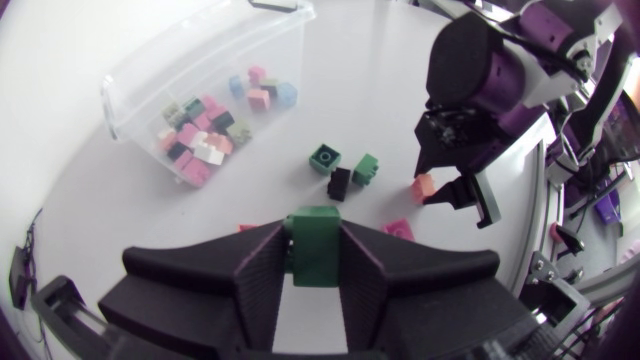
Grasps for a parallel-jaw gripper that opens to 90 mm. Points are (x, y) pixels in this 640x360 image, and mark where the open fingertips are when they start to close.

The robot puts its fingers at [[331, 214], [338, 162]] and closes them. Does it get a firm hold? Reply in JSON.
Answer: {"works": true}

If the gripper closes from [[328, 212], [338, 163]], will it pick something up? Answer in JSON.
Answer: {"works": true}

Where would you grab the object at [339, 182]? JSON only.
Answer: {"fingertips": [[324, 183], [352, 190]]}

